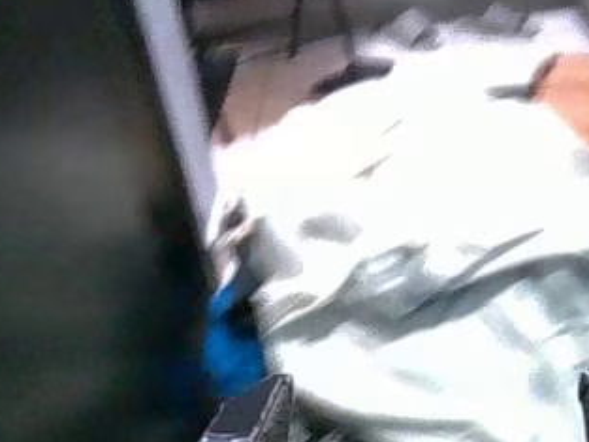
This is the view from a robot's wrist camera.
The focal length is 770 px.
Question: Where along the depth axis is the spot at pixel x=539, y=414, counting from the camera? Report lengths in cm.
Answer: 36.3 cm

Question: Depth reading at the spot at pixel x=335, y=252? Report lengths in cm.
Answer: 39.9 cm

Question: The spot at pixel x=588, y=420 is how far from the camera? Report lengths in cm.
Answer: 10.8 cm

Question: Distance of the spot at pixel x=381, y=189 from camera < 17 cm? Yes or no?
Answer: No

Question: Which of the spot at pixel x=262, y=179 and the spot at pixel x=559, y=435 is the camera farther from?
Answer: The spot at pixel x=262, y=179

